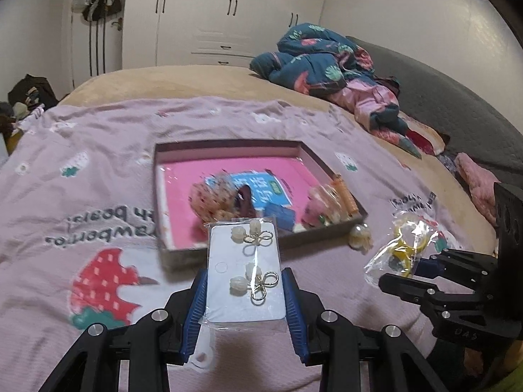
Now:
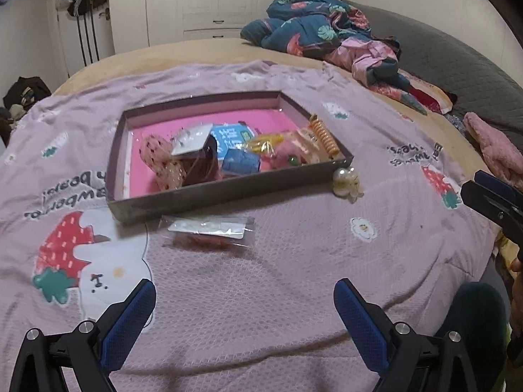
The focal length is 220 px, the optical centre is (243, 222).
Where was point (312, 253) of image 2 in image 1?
[337, 299]
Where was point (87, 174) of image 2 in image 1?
[123, 208]
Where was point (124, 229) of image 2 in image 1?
[173, 273]
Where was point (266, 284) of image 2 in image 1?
hidden
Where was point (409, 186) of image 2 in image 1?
[408, 236]
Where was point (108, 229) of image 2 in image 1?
[154, 271]
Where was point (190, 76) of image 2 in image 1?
[211, 110]
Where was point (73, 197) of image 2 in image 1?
[107, 231]
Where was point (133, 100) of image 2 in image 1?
[159, 131]
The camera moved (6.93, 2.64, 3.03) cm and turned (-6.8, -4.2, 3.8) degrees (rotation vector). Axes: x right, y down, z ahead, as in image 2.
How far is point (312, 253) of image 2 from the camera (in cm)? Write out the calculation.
Same point in image 1: (337, 299)
Lens distortion: too large to triangulate
Estimated depth ≈ 20.7 cm
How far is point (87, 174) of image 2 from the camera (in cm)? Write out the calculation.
Same point in image 1: (123, 208)
Lens distortion: too large to triangulate
Estimated depth ≈ 24.1 cm
